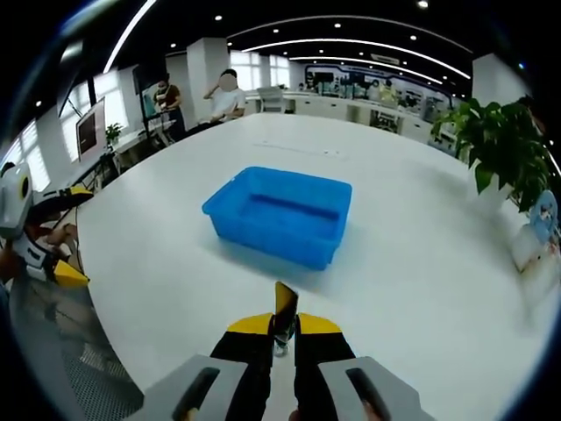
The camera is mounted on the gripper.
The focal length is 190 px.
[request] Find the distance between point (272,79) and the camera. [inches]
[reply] around 179.4 in
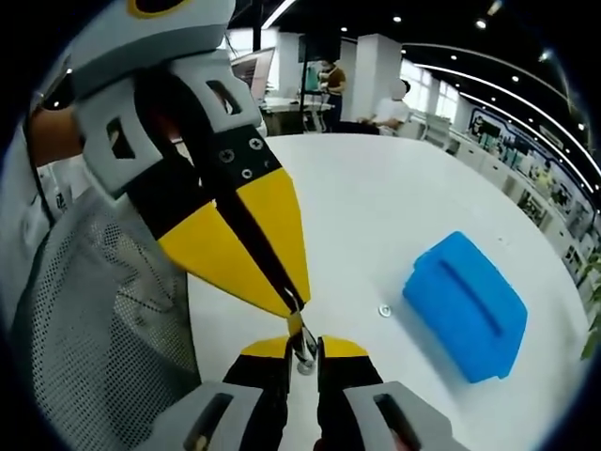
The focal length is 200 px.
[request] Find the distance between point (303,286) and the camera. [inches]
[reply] around 2.6 in
